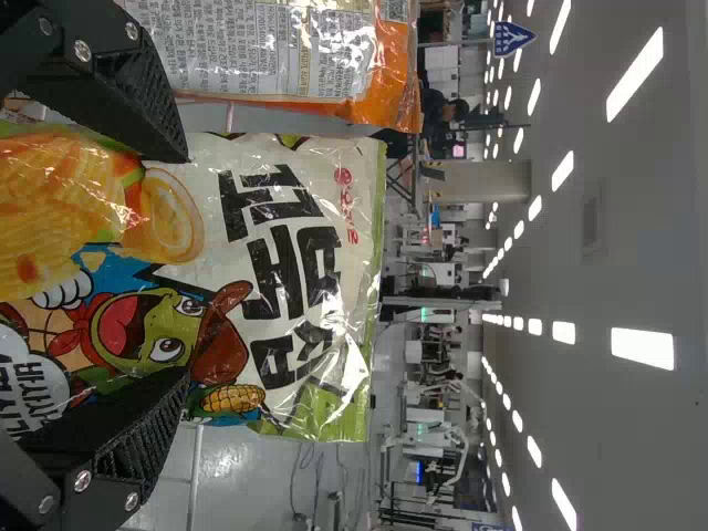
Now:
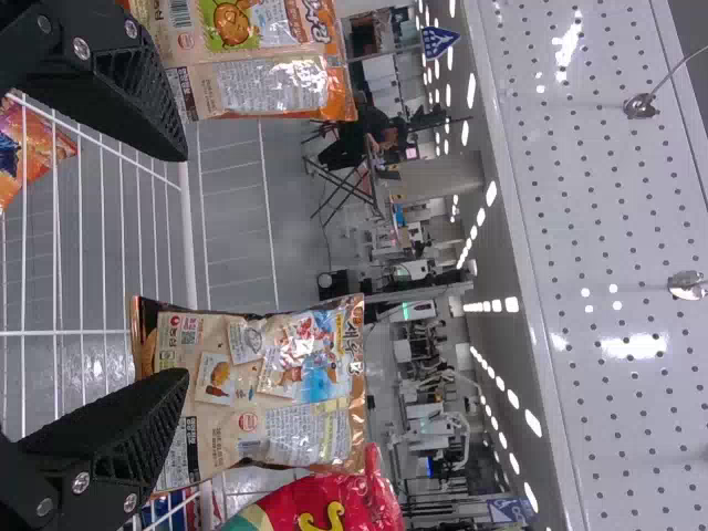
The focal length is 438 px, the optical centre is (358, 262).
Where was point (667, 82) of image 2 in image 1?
out of view
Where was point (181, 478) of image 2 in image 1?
out of view
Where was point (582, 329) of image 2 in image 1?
out of view
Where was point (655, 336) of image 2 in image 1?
out of view
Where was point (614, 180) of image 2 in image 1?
out of view
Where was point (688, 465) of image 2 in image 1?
out of view
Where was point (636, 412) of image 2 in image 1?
out of view
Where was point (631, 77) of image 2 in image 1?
out of view
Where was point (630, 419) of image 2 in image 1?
out of view
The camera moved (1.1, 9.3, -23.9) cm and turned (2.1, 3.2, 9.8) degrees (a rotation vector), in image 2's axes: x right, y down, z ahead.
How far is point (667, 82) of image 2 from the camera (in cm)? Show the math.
In image 1: out of view, so can't triangulate
Depth ≈ 42.0 cm
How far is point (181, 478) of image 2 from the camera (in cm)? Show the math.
In image 1: out of view, so can't triangulate
Depth ≈ 34.8 cm
